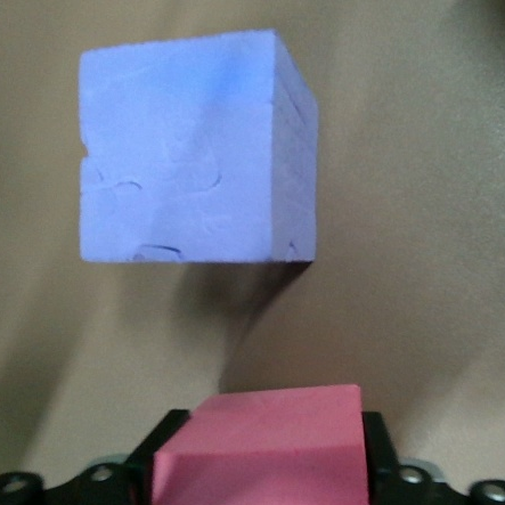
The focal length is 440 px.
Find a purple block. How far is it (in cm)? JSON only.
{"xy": [190, 149], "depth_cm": 12.0}
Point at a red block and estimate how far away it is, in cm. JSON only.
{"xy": [266, 467], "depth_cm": 11.4}
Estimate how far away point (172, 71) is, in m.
0.121
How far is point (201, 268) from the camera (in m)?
0.182
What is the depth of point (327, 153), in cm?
16.9
